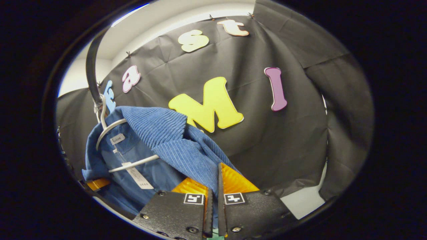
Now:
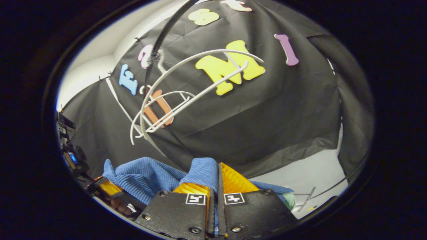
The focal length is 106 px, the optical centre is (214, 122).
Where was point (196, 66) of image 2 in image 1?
[169, 105]
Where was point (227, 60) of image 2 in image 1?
[202, 103]
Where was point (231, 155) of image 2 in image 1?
hidden
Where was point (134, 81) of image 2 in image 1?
[114, 103]
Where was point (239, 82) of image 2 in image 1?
[212, 130]
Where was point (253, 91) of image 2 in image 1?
[226, 141]
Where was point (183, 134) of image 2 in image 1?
hidden
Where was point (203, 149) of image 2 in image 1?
hidden
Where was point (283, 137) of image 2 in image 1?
[258, 185]
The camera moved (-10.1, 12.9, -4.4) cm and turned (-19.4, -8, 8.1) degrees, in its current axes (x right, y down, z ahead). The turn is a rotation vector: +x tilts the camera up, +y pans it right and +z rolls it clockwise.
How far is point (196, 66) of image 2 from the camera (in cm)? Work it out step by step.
In image 1: (169, 105)
Lens distortion: too large to triangulate
Estimated depth ~ 58.5 cm
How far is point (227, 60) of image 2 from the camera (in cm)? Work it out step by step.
In image 1: (202, 103)
Lens distortion: too large to triangulate
Estimated depth ~ 54.0 cm
